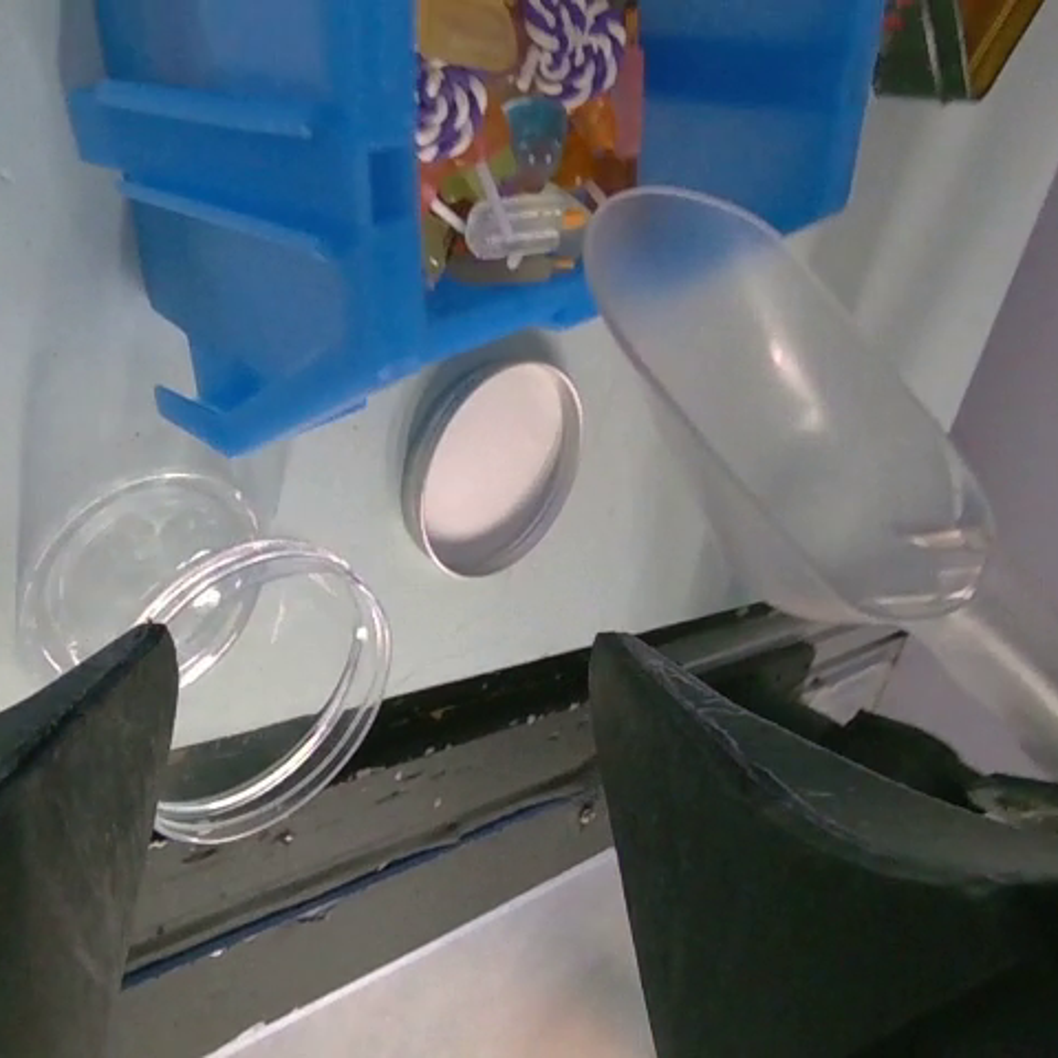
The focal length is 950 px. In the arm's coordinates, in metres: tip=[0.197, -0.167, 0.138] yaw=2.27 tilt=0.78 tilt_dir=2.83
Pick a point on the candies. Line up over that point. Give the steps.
Candies: pixel (521, 100)
Spot straight below the gripper: (43, 407)
Gap right in the picture ≈ 0.111 m
Gap up in the picture ≈ 0.069 m
Picture right, in the arm's axes = (cos(yaw), sin(yaw)) = (cos(2.27), sin(2.27)) = (-0.644, 0.765)
Picture up, in the arm's axes = (-sin(yaw), cos(yaw)) = (-0.765, -0.644)
Move = gap right × picture right + gap up × picture up = 0.111 × (-0.644, 0.765) + 0.069 × (-0.765, -0.644) = (-0.124, 0.040) m
Target = tip + move = (0.197, -0.167) + (-0.124, 0.040) = (0.073, -0.127) m
Distance to move = √((-0.124)² + 0.040²) = 0.130 m
Lined up before the move (within 0.02 m)? 0.130 ≥ 0.02, so no
